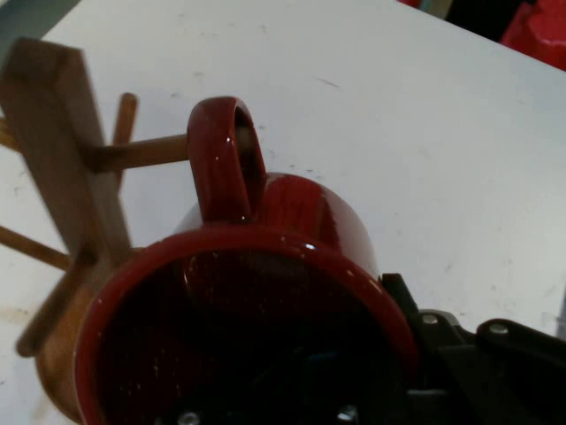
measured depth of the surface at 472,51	64.6 centimetres
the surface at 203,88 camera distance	57.6 centimetres
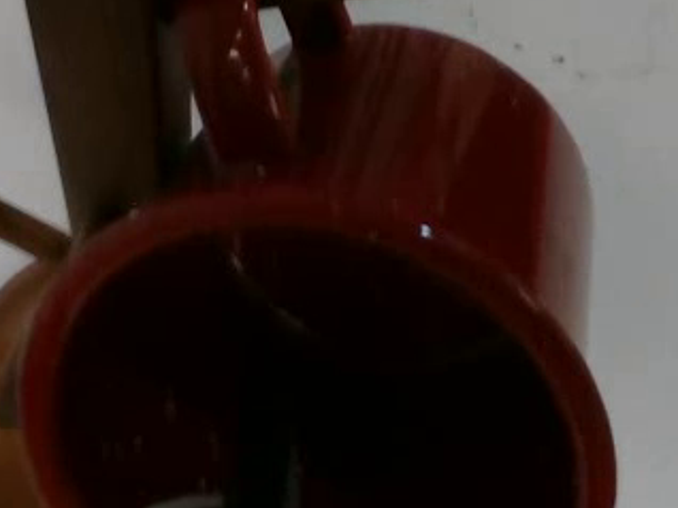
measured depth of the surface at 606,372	48.4 centimetres
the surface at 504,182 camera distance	21.6 centimetres
